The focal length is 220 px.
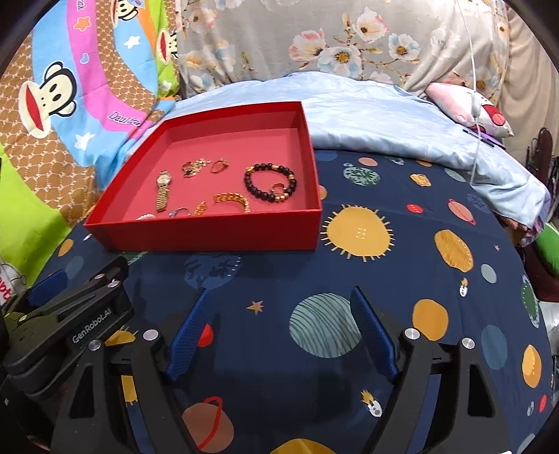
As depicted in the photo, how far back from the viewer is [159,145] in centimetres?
29.7

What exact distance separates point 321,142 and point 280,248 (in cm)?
22.5

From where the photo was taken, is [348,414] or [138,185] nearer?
[348,414]

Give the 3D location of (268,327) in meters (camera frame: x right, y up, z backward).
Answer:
(-0.008, -0.061, -0.134)

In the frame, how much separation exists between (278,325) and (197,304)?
6.1 centimetres

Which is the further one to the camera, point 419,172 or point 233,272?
point 419,172

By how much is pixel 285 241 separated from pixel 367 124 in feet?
1.099

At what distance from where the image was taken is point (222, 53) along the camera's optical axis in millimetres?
758

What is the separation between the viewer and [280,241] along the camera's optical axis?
0.553 feet

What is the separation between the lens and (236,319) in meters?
0.140

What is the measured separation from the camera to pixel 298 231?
0.526 feet

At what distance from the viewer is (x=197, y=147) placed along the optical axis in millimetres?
311

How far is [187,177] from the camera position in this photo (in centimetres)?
26.2

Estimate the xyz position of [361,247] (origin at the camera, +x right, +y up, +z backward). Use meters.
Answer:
(0.070, -0.010, -0.180)

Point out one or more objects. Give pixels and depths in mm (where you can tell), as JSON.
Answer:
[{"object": "gold ring", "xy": [218, 166]}, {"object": "shallow red box", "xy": [210, 234], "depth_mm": 163}, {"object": "silver ring", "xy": [180, 212]}, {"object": "gold watch", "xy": [162, 190], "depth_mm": 243}, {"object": "clover necklace", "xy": [194, 167]}, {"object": "gold chain bracelet", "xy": [232, 201]}]

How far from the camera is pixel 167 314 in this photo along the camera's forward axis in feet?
0.463

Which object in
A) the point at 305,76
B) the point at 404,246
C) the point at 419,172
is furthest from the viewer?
the point at 305,76

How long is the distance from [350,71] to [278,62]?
357 millimetres
